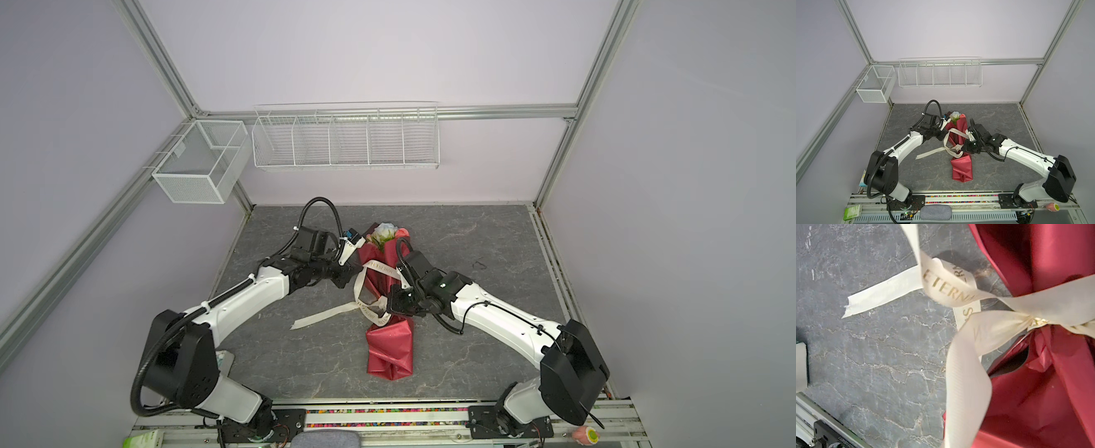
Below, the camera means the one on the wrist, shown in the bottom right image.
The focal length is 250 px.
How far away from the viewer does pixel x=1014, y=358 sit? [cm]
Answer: approx. 17.3 cm
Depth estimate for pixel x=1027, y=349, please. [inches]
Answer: approx. 6.5 in
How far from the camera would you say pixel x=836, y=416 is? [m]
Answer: approx. 0.444 m
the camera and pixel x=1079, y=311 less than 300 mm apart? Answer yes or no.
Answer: yes
